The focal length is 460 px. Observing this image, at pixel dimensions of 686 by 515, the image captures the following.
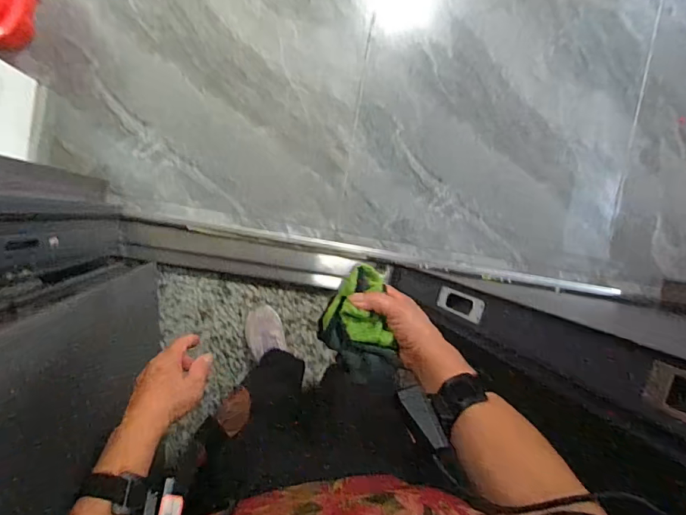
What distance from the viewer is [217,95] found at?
1133 mm

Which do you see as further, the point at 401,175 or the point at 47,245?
the point at 401,175

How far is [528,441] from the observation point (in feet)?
1.460

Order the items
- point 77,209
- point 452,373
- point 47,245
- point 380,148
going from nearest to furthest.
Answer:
1. point 452,373
2. point 47,245
3. point 77,209
4. point 380,148

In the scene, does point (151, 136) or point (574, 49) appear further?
point (574, 49)

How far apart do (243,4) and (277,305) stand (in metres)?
0.770

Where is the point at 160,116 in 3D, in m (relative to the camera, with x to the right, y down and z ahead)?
(-0.460, -0.354, 1.116)

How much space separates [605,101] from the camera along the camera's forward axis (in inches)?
52.77

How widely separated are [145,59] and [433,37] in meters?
0.741

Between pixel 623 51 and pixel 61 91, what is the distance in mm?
1478

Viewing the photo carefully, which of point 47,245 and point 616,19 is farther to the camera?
point 616,19

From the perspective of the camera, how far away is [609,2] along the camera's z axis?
130.9cm

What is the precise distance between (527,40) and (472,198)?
0.440 meters

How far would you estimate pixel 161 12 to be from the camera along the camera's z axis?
1.092 metres

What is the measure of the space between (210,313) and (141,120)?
0.524 metres

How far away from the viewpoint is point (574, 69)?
51.16 inches

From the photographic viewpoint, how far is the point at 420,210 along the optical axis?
127.5 centimetres

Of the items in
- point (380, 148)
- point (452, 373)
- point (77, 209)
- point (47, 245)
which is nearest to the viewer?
point (452, 373)

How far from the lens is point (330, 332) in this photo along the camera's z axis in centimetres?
55.5

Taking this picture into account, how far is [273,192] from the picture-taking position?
118.1 cm

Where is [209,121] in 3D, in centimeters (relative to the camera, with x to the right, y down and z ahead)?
(-34.0, -34.6, 113.9)

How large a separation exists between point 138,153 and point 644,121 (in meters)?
1.391

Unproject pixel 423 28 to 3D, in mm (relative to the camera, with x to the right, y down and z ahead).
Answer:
(206, -598, 1216)
